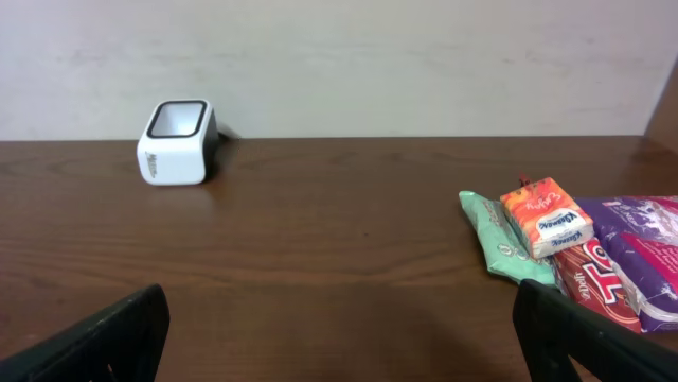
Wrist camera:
Input: How far must the fingertips go to be at the pale green packet?
Output: 27.3 cm
Input: Does the purple pouch appear on the left or right relative to the tool tip?
Output: right
Input: How far is the red wrapper from where the fingertips are?
Output: 28.3 cm
